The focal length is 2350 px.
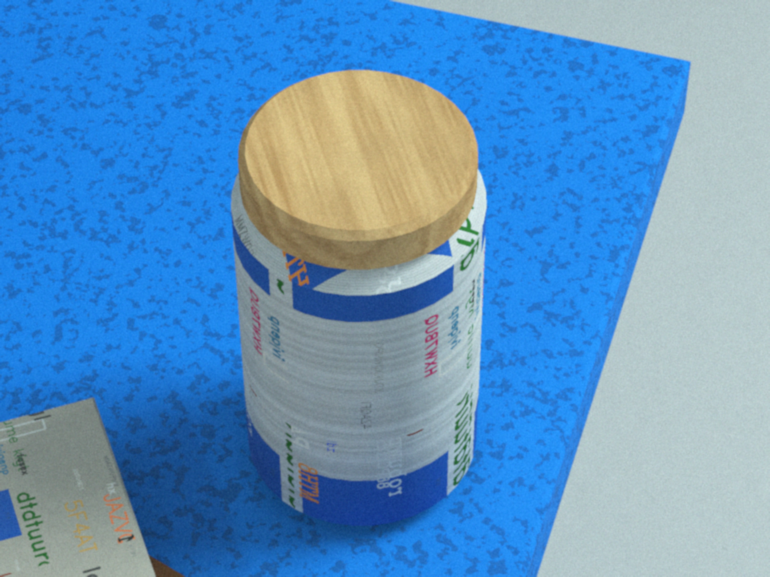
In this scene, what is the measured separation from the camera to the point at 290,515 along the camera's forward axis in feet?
2.30

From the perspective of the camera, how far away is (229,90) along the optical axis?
82.4 centimetres

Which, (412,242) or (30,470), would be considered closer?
(412,242)

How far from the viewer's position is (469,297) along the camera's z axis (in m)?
0.64

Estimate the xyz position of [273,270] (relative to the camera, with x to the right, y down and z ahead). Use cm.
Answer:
(-2.9, -0.5, 62.1)

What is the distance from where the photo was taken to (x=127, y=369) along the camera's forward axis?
740 millimetres

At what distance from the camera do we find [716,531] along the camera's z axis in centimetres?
143.3

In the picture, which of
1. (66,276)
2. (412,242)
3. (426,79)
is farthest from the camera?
(426,79)

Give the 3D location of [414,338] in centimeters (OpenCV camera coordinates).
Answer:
(0.8, 1.4, 63.4)

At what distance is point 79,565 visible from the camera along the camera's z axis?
65.4cm

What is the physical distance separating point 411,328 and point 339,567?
0.10 metres

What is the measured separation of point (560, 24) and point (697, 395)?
0.36 meters

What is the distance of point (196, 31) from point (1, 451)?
0.22 metres

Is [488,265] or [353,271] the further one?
[488,265]

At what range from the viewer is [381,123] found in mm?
629

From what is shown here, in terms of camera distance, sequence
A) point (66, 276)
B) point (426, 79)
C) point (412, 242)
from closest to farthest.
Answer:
1. point (412, 242)
2. point (66, 276)
3. point (426, 79)

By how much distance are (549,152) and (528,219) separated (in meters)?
0.03

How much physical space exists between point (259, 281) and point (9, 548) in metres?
0.11

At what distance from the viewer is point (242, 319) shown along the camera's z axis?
659 mm

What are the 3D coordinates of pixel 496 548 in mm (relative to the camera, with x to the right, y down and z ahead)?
(33, 77, 694)

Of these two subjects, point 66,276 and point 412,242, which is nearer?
point 412,242

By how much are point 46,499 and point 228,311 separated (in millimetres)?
112

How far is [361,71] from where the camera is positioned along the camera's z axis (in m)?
0.64
